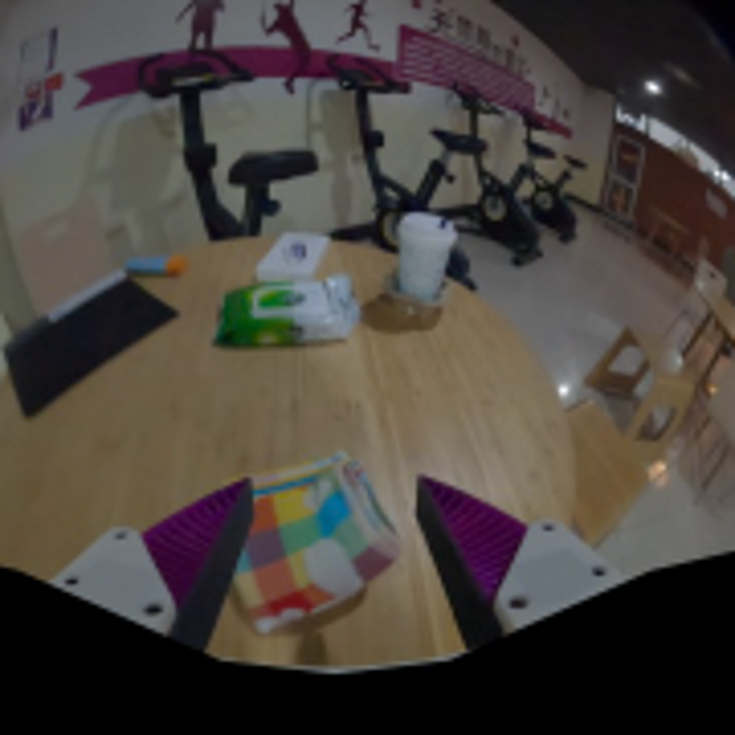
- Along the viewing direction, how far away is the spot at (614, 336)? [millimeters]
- 2242 mm
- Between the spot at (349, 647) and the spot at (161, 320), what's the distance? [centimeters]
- 53.2 cm
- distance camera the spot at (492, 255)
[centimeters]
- 297.5 cm
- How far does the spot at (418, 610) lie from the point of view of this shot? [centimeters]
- 25.9 cm
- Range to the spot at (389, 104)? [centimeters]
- 217.7 cm
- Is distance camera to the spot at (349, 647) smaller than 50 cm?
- Yes
